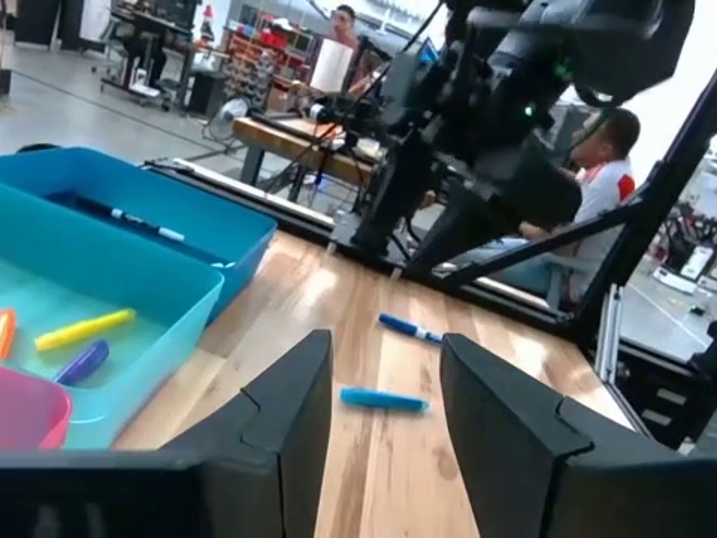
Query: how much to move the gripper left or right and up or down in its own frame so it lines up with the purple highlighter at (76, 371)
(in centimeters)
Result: 19.5 cm to the left, 11.6 cm down.
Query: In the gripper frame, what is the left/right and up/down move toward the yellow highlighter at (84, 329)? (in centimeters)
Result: 21.2 cm to the left, 10.7 cm down.
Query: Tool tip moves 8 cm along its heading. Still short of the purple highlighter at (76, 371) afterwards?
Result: Yes.
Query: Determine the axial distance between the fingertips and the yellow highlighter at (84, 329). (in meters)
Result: 0.228 m.
